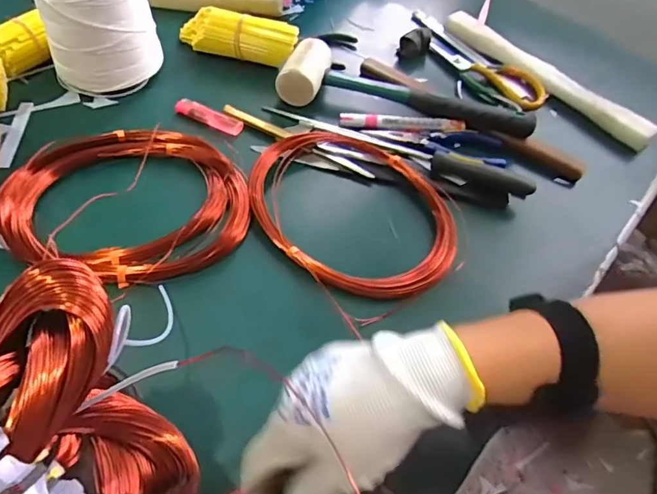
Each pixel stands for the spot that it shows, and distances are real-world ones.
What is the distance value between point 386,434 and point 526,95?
1.646 feet

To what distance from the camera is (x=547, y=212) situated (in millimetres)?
521

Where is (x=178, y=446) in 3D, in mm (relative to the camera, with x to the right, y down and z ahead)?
(-84, 112, 271)

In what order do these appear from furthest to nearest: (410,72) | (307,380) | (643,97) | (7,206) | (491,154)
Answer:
1. (643,97)
2. (410,72)
3. (491,154)
4. (7,206)
5. (307,380)

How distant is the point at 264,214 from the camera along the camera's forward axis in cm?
44.9

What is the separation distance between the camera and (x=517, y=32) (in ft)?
3.258

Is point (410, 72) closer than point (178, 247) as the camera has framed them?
No

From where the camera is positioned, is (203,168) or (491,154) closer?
(203,168)

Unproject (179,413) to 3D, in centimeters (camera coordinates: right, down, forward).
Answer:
(-11.2, 12.5, 36.4)

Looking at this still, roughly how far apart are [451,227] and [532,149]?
0.539 feet

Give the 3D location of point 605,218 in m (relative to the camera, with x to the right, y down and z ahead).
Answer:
(0.291, -0.030, 0.522)

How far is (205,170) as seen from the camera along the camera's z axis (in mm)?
477

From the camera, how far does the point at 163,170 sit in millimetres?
472

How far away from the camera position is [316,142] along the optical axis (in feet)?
1.725

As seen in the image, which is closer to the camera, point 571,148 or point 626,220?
point 626,220

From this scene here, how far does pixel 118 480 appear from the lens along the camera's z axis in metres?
0.263

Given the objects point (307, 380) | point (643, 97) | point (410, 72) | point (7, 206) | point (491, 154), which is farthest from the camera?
point (643, 97)

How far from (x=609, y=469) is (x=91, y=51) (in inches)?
51.24

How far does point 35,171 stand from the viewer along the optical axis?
424 millimetres

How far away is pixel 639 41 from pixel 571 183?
1.540 ft

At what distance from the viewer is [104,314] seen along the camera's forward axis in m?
0.232

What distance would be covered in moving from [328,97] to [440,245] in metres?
0.256

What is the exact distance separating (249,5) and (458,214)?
40.5 centimetres
